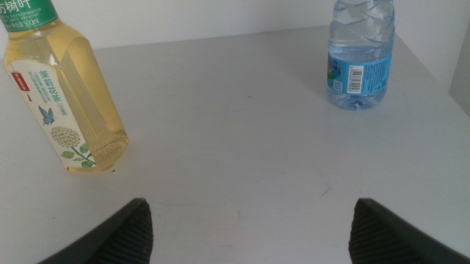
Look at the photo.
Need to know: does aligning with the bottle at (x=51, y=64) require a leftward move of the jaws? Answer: Yes
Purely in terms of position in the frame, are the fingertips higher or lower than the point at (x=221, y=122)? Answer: Lower
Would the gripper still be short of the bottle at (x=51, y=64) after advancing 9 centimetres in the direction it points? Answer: Yes
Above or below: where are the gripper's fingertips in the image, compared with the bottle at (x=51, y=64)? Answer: Below
